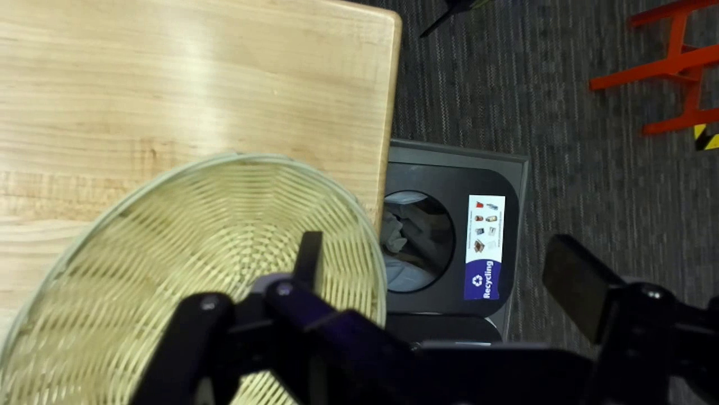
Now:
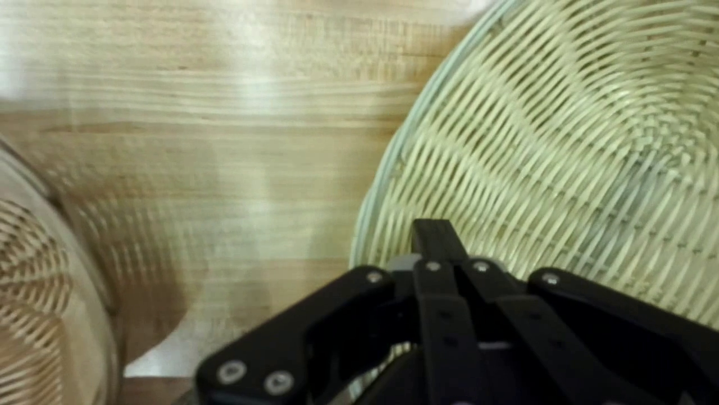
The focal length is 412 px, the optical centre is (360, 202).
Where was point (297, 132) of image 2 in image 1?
out of view
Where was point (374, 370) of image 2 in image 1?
on the gripper
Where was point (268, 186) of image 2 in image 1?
out of view
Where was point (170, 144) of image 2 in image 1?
out of view
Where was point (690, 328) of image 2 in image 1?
on the gripper
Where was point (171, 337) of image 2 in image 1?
out of view
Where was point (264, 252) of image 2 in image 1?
out of view
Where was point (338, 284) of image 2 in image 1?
on the gripper
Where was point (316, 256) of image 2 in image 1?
out of view
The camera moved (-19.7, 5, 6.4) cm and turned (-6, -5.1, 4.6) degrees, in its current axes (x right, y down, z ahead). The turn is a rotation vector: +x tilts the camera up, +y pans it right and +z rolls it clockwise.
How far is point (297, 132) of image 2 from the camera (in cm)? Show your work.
Match in image 1: out of view, so can't triangulate
Estimated depth ~ 18.1 cm
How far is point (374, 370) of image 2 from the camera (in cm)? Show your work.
Match in image 1: it moves with the camera, so can't triangulate
Estimated depth ~ 11.8 cm
